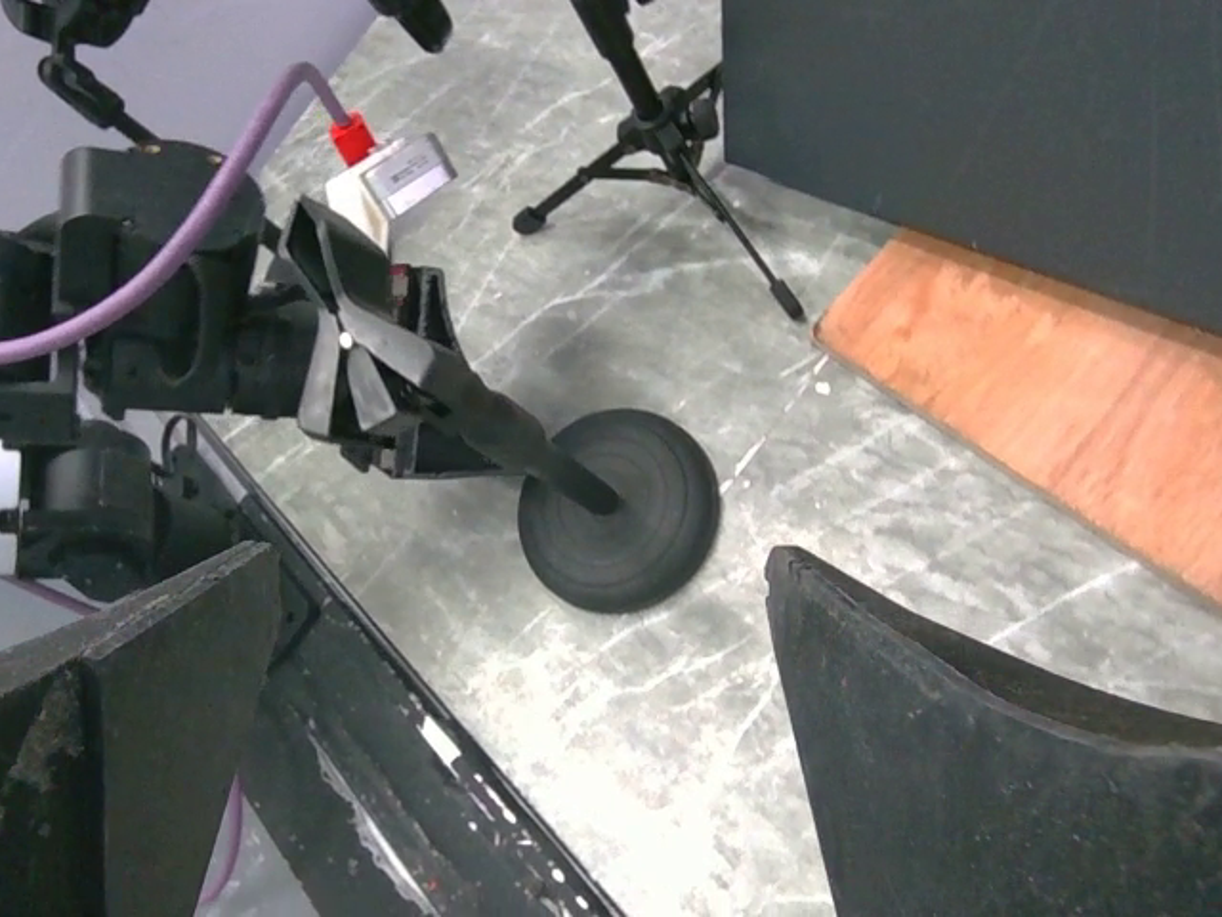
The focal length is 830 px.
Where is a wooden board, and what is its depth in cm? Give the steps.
Position in the image: (1173, 430)
Edges: (1051, 497), (1158, 318)
Size in pixels = sqrt((1158 - 1051)^2 + (497 - 318)^2) = 209 px
True size ≈ 8.8 cm
Depth = focal length * true size / size in pixels = 830 * 8.8 / 209 = 34.9 cm
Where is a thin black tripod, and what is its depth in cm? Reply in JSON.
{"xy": [673, 123], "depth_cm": 42.9}
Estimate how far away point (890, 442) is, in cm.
39.2
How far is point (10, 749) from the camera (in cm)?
7.6
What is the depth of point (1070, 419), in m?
0.349
